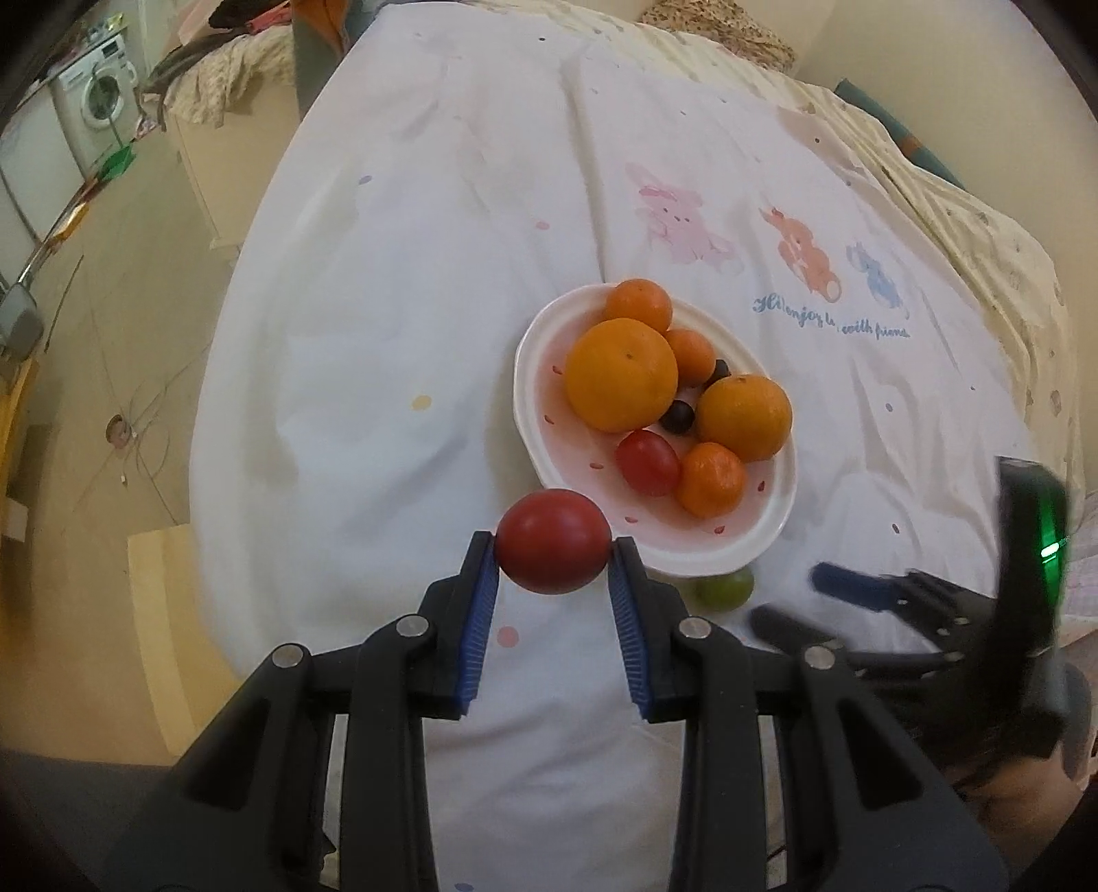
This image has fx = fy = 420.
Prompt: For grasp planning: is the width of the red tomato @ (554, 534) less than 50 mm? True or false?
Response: true

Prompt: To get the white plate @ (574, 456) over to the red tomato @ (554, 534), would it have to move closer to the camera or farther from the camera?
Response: closer

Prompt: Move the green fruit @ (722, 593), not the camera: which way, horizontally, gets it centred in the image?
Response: left

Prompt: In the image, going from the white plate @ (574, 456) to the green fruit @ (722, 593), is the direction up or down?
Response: down

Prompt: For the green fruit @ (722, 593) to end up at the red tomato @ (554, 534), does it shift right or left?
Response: left

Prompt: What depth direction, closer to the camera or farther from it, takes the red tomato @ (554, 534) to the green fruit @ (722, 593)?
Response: farther

